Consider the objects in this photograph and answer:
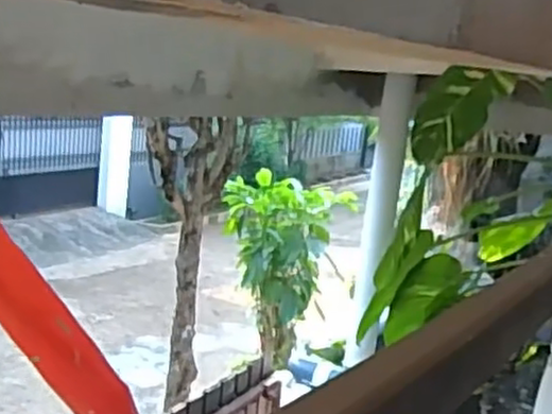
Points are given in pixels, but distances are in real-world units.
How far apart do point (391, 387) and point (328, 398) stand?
93mm

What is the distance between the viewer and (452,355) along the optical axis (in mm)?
900

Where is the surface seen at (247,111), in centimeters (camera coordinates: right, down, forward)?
(-9.0, -27.8, 222.7)

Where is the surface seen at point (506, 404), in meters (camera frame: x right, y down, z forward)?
(0.657, 0.580, 2.267)

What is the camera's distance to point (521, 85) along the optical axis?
2156 millimetres

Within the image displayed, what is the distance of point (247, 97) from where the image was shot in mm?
2209

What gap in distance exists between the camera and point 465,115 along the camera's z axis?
2.161 meters

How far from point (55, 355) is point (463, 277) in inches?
83.40

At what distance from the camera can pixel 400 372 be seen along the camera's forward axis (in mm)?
799

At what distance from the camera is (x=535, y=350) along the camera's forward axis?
91.39 inches

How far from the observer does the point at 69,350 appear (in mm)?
325

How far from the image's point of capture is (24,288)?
32.1cm

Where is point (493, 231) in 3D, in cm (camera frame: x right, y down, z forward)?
(70.8, 9.0, 263.7)

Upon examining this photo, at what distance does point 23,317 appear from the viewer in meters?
0.320

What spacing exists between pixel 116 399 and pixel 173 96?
166.6 centimetres

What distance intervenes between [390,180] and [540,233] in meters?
0.505
